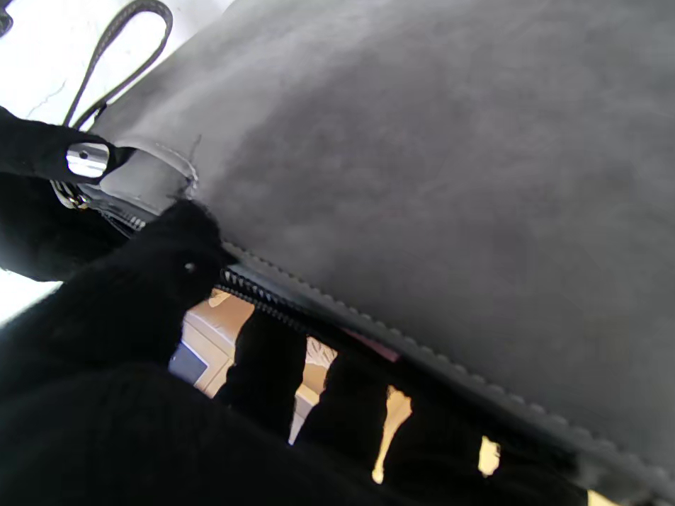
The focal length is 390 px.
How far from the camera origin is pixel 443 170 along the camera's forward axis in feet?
0.336

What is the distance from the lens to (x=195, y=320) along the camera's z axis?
0.862m

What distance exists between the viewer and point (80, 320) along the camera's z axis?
0.060m

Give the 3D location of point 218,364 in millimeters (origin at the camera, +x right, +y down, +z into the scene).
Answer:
(-231, 216, 728)

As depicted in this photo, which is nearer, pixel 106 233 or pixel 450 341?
pixel 450 341

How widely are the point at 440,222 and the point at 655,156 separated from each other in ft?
0.160

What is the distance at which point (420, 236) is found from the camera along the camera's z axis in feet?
0.315

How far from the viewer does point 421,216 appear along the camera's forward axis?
9.8 cm

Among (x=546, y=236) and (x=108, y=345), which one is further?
(x=546, y=236)

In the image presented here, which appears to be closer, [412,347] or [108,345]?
[108,345]

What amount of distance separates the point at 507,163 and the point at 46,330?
0.339ft

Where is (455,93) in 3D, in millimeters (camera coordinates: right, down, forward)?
(33, -45, 111)

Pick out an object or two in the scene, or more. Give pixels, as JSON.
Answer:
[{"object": "thin dark loop strap", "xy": [124, 48]}, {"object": "dark toothed zip", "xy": [261, 295]}]

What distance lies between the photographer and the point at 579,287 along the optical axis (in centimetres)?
8.4

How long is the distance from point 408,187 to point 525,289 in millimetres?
37

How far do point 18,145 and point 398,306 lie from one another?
0.156 meters

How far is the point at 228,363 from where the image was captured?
718 millimetres

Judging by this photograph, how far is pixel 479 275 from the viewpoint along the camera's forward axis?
8.9cm
